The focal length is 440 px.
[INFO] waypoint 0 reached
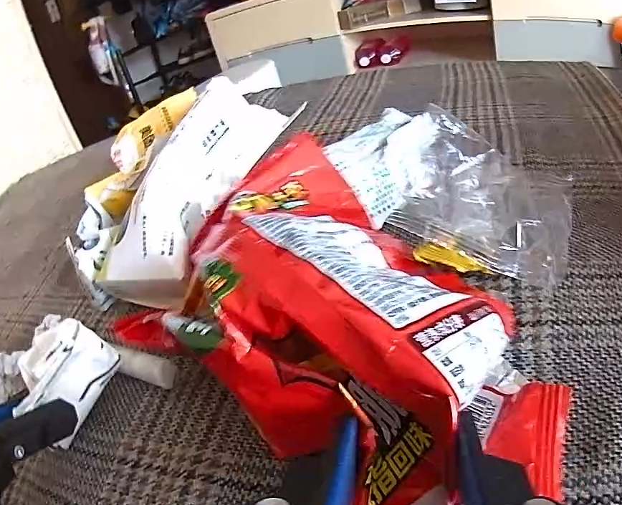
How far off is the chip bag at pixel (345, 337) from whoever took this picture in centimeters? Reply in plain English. As far as I can tell, the chip bag at pixel (345, 337) is 11.8 cm from the camera.
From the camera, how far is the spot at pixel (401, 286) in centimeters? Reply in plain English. The spot at pixel (401, 286) lies at roughly 12.6 cm from the camera.
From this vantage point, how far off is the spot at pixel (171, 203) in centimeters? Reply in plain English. The z-distance from the camera to the spot at pixel (171, 203) is 21.8 cm.
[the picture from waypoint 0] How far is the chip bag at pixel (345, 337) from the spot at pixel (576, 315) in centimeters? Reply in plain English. Measured point to point, the chip bag at pixel (345, 337) and the spot at pixel (576, 315) are 10.6 cm apart.
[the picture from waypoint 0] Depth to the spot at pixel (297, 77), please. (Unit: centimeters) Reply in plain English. The image puts the spot at pixel (297, 77) at a depth of 153.8 cm.
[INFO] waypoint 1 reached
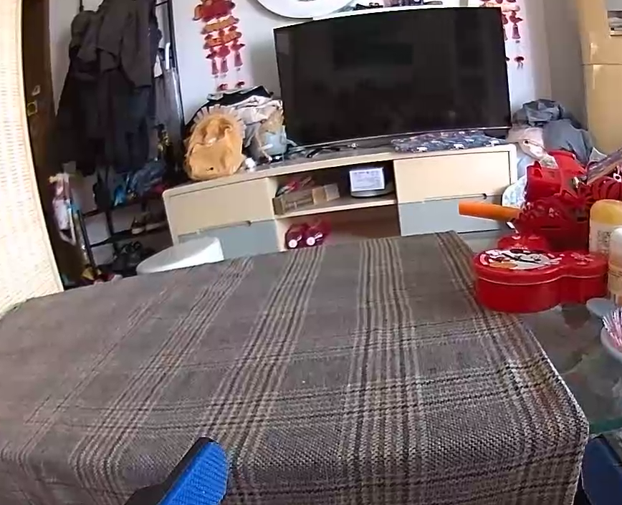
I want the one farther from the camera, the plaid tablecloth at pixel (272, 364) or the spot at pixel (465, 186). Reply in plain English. Out of the plaid tablecloth at pixel (272, 364) and the spot at pixel (465, 186), the one further from the camera is the spot at pixel (465, 186).
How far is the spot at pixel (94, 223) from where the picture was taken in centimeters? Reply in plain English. As far as I can tell, the spot at pixel (94, 223) is 242.1 cm from the camera.
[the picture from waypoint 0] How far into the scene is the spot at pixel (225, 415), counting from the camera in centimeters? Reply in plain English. The spot at pixel (225, 415) is at a depth of 17.4 cm.
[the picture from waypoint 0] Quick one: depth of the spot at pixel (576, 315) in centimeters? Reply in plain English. The distance from the camera to the spot at pixel (576, 315) is 15.6 cm.
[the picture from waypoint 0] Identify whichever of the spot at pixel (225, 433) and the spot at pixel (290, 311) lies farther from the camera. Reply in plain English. Between the spot at pixel (225, 433) and the spot at pixel (290, 311), the more distant from the lens is the spot at pixel (225, 433).
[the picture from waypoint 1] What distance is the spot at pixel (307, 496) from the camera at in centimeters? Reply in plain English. The spot at pixel (307, 496) has a depth from the camera of 28.0 cm.
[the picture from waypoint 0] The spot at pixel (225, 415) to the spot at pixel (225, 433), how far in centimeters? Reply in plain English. The vector from the spot at pixel (225, 415) to the spot at pixel (225, 433) has a length of 0.8 cm.
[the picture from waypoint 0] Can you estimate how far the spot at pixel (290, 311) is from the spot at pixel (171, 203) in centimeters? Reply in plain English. Measured in 3D, the distance from the spot at pixel (171, 203) to the spot at pixel (290, 311) is 11.9 cm.
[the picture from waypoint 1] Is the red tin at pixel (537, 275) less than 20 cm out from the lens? nope
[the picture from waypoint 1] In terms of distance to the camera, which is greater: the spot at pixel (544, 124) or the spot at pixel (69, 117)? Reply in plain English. Out of the spot at pixel (544, 124) and the spot at pixel (69, 117), the one further from the camera is the spot at pixel (69, 117).
